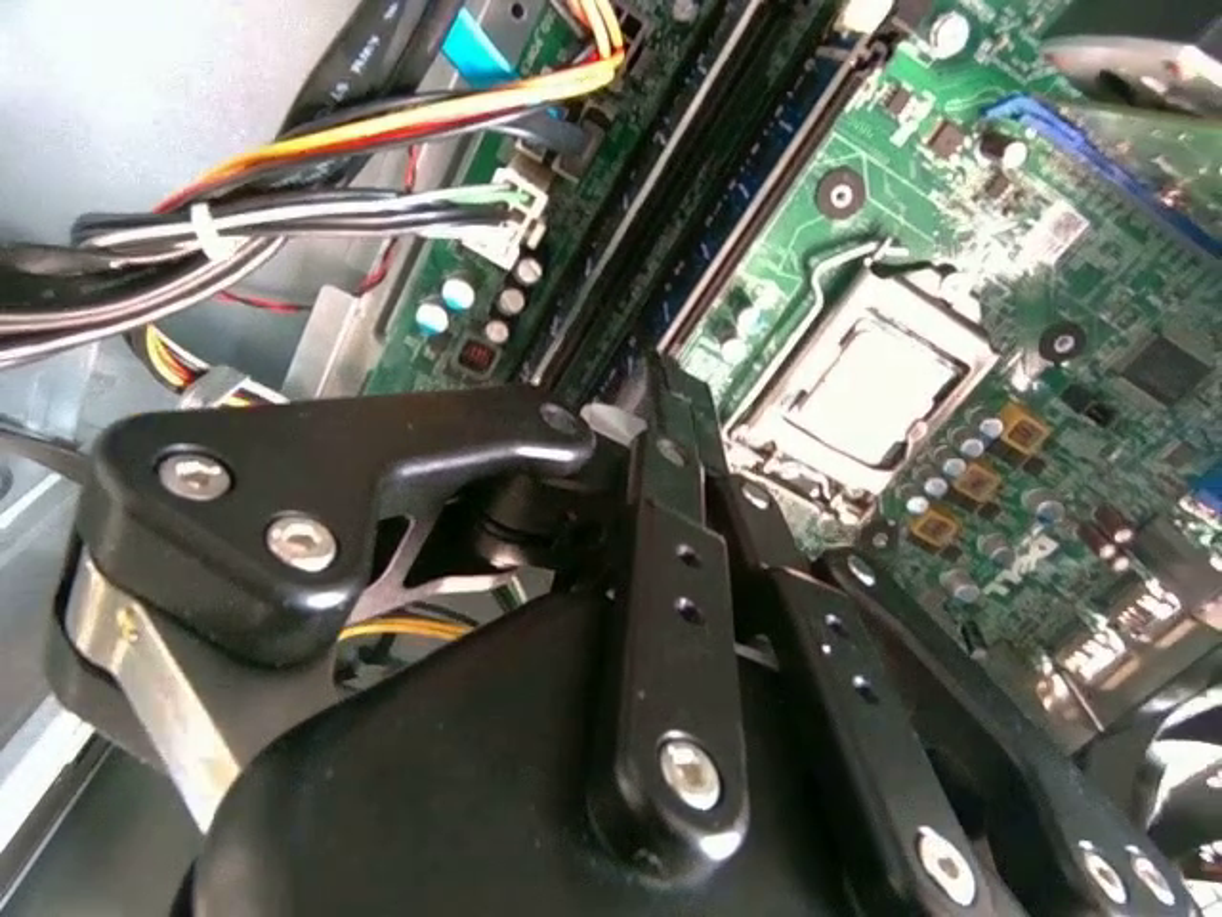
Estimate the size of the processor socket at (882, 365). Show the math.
Physical span ≈ 5.5 cm
Edges: (799, 462), (939, 300)
Span in the image = √((939 - 799)² + (462 - 300)²) = 214 px
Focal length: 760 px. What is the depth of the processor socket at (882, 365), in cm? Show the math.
Depth = focal length · physical span / span in the image = 760 · 5.5 / 214 = 19.5 cm
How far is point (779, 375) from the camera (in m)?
0.200
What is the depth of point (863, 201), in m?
0.180
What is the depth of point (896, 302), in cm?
18.9
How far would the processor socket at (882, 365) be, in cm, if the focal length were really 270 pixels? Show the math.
Depth = focal length · physical span / span in the image = 270 · 5.5 / 214 = 6.9 cm
